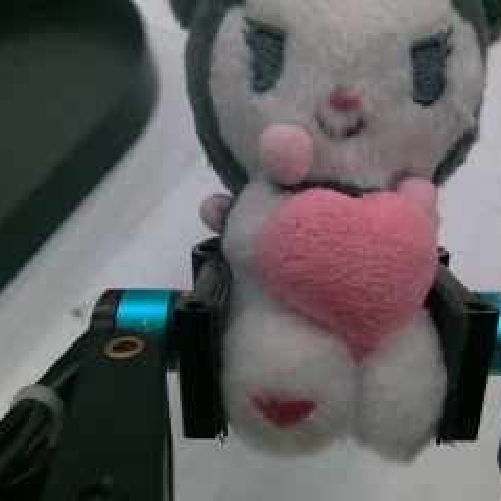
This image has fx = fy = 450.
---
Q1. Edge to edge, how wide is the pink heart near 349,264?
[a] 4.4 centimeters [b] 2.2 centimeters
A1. [b]

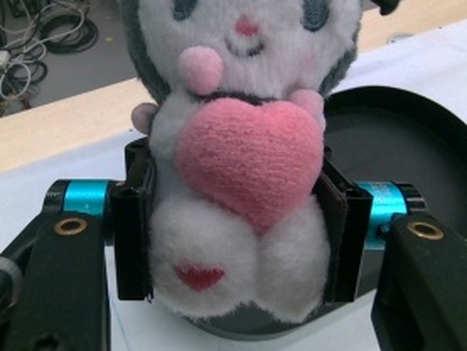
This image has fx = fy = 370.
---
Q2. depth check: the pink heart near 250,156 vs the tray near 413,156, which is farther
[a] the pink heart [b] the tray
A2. [b]

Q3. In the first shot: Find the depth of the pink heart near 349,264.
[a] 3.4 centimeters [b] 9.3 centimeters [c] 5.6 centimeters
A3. [c]

